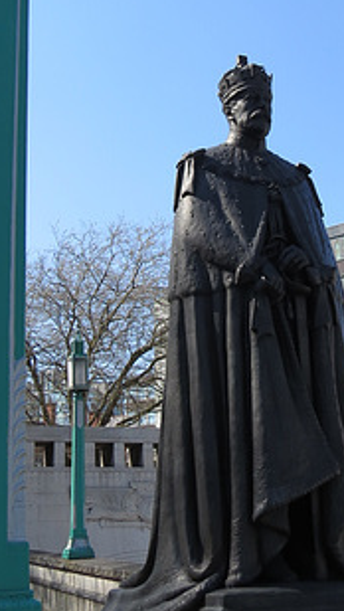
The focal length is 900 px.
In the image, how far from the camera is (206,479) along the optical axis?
470cm

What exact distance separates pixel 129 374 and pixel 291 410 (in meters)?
30.9

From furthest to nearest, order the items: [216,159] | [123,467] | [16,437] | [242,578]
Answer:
[123,467] > [216,159] > [242,578] > [16,437]

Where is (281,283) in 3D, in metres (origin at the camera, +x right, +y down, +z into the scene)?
(0.59, -0.12, 4.86)

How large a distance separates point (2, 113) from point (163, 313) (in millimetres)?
31434

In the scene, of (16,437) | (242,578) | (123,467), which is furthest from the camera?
(123,467)

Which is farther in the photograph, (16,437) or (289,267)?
(289,267)

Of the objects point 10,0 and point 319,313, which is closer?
point 10,0

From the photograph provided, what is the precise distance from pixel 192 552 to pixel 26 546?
176cm

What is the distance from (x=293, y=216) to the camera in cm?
519

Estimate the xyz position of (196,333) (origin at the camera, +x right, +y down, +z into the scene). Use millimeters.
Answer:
(132, 142, 4904)

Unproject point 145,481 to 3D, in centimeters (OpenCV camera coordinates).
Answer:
(-85, 545, 2933)

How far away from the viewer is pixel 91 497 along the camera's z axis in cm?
2837

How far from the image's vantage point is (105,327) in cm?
3445

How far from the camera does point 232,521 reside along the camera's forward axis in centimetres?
458

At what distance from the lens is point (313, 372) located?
16.3ft

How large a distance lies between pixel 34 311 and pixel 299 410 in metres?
30.2

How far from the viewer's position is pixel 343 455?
4.78 metres

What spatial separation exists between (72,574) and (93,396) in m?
24.5

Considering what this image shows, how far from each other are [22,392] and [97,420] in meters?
31.7

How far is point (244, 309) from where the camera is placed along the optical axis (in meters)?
4.83

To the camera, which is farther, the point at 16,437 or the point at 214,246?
the point at 214,246

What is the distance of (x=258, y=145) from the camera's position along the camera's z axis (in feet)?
18.1
